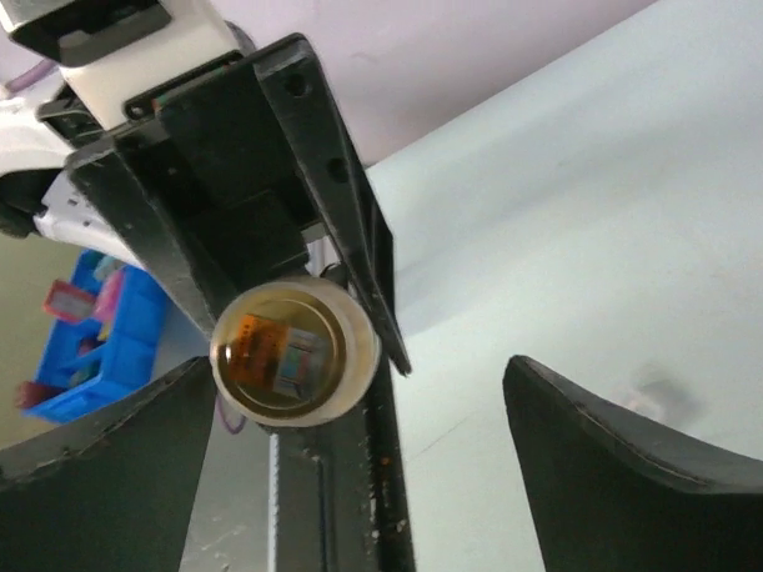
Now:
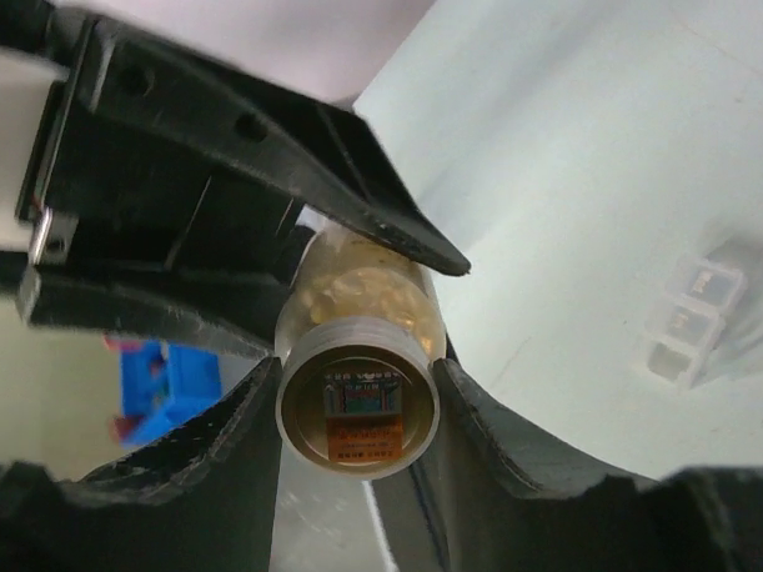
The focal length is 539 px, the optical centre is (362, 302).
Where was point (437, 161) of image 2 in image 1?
[429, 242]
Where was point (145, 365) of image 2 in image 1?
[75, 342]
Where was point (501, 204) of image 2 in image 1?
[475, 295]
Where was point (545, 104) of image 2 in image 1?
[535, 225]
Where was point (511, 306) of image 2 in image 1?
[460, 386]
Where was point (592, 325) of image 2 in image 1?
hidden
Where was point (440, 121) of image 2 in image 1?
[441, 209]
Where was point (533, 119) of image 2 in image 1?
[523, 234]
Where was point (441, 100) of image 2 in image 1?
[447, 192]
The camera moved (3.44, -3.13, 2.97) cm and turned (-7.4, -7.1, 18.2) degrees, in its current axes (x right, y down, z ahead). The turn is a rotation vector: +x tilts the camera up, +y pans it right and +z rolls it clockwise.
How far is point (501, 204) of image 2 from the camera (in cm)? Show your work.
Same point in image 1: (475, 295)
Lens distortion: small
Without the rotation = (475, 295) rotated by (7.4, 7.1, -18.2) degrees = (528, 177)
Shift in x = 528 - 501 = 27 px
Pixels from centre = 528 - 362 = 166 px
Depth = (focal length * move right - pixels from centre * move ahead) / shift = (539 * 3.44 - 166 * 2.97) / 27 = (1854.16 - 493.02) / 27 = 1361.14 / 27 = 50.4 cm
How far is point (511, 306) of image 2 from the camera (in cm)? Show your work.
Same point in image 1: (460, 386)
Lens distortion: small
Without the rotation = (460, 386) rotated by (7.4, 7.1, -18.2) degrees = (540, 272)
Shift in y = 272 - 306 = -34 px
Pixels from centre = 272 - 302 = -30 px
Depth = (focal length * move down - pixels from centre * move ahead) / shift = (539 * (-3.13) - (-30) * 2.97) / (-34) = (-1687.07 - (-89.1)) / (-34) = -1597.97 / (-34) = 47.0 cm
